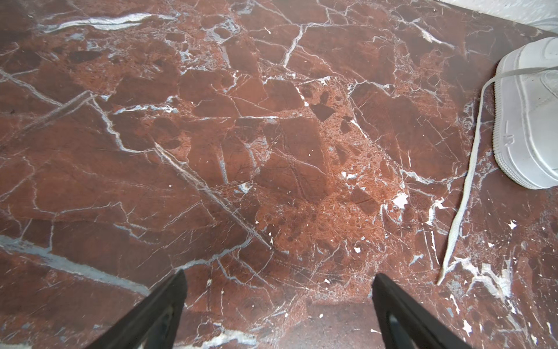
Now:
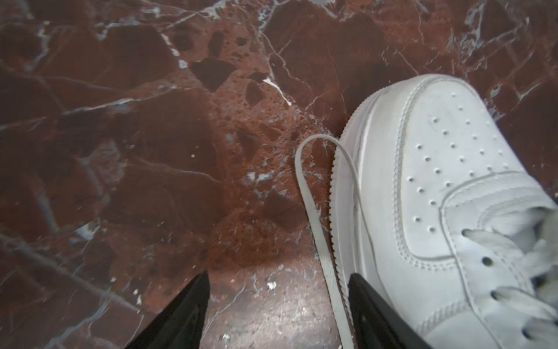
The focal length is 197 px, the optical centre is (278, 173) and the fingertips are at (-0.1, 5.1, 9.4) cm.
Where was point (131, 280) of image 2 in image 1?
[268, 225]
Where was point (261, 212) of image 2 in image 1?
[350, 198]
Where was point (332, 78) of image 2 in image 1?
[389, 127]
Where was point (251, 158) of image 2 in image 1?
[343, 163]
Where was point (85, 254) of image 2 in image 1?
[242, 201]
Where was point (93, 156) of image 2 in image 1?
[253, 143]
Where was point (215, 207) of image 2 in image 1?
[321, 189]
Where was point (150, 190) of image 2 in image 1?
[284, 170]
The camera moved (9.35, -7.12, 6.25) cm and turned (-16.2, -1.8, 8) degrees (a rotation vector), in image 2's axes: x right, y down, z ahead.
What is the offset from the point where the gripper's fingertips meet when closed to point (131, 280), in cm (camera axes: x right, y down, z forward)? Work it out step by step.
In image 1: (268, 225)
Lens distortion: small
Without the rotation = (268, 225) rotated by (16.2, 1.8, -8) degrees = (278, 169)
Parallax in x = 278 − 131 = 147 px
Pixels from centre = 278 − 278 = 0 px
Depth = (focal length × move right − pixels from centre × move ahead) / parallax = (197 × 9.35 − 0 × 6.25) / 147 = (1841.95 − 0) / 147 = 1841.95 / 147 = 12.5 cm
Right of the camera ≈ -9.3 cm
Down from the camera ≈ 6.4 cm
Offset = (right, down, depth) − fingertips = (-9.3, 6.4, 12.5) − (-0.1, 5.1, 9.4) = (-9.2, 1.3, 3.1) cm
Is that point where the fingertips would close? no
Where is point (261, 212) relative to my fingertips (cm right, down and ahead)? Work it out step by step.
In image 1: (350, 198)
Lens distortion: small
Without the rotation = (350, 198) rotated by (16.2, 1.8, -8) degrees = (357, 131)
Parallax in x = 357 − 261 = 96 px
Pixels from centre = 357 − 278 = 79 px
Depth = (focal length × move right − pixels from centre × move ahead) / parallax = (197 × 9.35 − 79 × 6.25) / 96 = (1841.95 − 493.75) / 96 = 1348.2 / 96 = 14.0 cm
Right of the camera ≈ -1.2 cm
Down from the camera ≈ 2.6 cm
Offset = (right, down, depth) − fingertips = (-1.2, 2.6, 14.0) − (-0.1, 5.1, 9.4) = (-1.1, -2.5, 4.6) cm
Is that point where the fingertips would close? no
